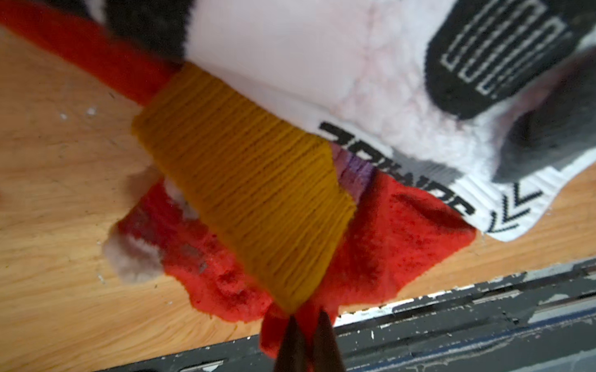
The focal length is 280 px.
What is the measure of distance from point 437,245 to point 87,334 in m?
0.18

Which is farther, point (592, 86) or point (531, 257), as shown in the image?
point (531, 257)

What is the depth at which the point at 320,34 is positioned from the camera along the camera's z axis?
6.1 centimetres

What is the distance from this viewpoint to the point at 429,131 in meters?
0.08

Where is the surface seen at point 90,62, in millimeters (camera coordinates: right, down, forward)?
(-63, -36, 85)

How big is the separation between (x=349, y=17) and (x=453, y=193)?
86 millimetres

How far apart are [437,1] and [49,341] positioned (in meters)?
0.22

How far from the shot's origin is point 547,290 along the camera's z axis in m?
0.20

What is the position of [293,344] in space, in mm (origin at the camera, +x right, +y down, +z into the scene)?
(-1, 42, 81)

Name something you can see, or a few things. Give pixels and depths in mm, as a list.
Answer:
- crumpled red sock (400, 238): 123 mm

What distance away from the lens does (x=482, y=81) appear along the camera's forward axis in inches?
3.15

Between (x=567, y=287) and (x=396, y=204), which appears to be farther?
(x=567, y=287)

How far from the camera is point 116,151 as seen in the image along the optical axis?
0.11m

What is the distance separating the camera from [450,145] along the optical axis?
0.09 m

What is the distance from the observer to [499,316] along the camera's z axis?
0.20 m

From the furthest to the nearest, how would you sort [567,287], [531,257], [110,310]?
[567,287] > [531,257] > [110,310]

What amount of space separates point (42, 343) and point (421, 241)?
199 mm

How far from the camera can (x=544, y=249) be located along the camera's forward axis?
0.557 feet
